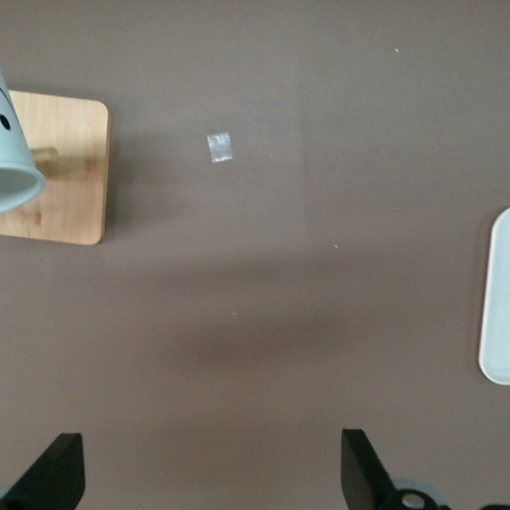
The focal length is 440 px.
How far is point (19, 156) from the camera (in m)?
0.255
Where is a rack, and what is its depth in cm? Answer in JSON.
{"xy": [81, 201], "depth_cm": 49.5}
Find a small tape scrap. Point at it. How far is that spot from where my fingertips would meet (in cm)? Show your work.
Where the fingertips would meet: at (215, 441), depth ≈ 16.4 cm
Small tape scrap: at (219, 148), depth ≈ 49.1 cm
Forward = object depth - fingertip depth = 49.1 - 16.4 = 32.7 cm
Right of the fingertips ≈ -1.6 cm
Down from the fingertips ≈ -20.5 cm
Distance = √(forward² + right² + down²) = √(32.7² + (-1.6)² + (-20.5)²) = 38.6 cm
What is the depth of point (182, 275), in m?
0.519
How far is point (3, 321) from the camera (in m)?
0.533
